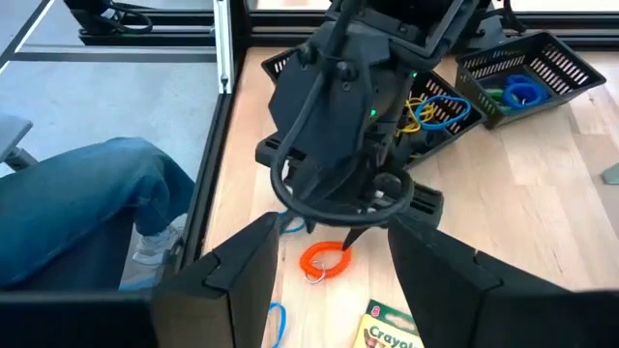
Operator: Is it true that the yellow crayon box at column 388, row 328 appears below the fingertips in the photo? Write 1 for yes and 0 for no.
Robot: 1
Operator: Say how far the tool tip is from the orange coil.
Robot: 258 mm
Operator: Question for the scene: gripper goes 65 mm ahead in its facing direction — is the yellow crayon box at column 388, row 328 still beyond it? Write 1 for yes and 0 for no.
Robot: 1
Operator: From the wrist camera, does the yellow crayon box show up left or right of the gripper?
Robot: right
